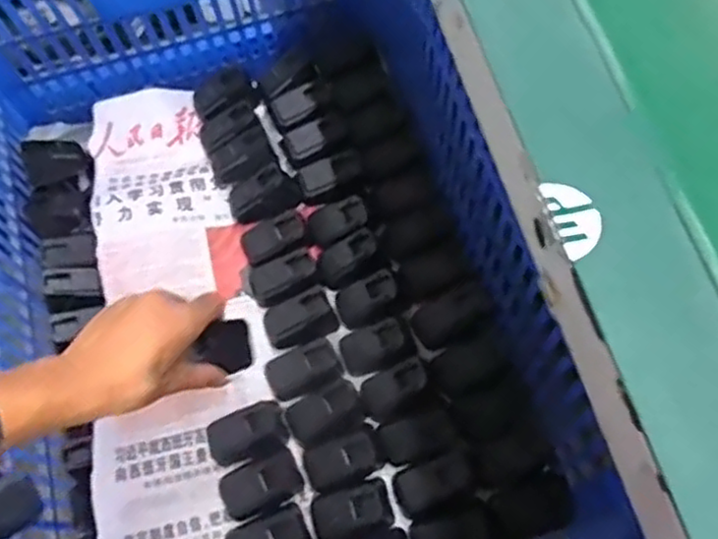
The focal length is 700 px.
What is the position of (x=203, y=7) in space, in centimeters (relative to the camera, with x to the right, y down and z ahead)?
(-17.4, -29.3, 78.0)

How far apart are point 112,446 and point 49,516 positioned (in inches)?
3.05

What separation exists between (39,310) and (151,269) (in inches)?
5.04

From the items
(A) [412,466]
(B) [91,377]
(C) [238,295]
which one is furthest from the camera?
(C) [238,295]

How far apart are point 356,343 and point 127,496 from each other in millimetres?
238

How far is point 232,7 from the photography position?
0.792 m

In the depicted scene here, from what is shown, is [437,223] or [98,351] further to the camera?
[437,223]

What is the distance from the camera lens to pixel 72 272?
2.387 ft

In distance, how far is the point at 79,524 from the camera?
0.645 m

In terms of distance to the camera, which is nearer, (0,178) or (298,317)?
(298,317)

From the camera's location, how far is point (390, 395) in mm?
623

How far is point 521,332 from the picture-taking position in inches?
22.98

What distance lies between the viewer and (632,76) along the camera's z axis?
1.261 meters

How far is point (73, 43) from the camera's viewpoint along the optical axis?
2.548 feet

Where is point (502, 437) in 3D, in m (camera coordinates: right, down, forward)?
(0.125, 0.146, 0.607)

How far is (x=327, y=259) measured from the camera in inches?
26.96

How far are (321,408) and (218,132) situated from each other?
12.20 inches

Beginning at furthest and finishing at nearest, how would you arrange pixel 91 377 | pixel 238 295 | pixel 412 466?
pixel 238 295, pixel 412 466, pixel 91 377

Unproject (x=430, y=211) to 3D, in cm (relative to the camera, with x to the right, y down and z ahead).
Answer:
(7.2, -5.8, 70.3)

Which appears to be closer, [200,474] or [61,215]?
[200,474]

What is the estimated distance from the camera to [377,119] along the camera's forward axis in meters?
0.726

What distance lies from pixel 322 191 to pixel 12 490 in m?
0.400

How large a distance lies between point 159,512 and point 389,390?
0.729 ft
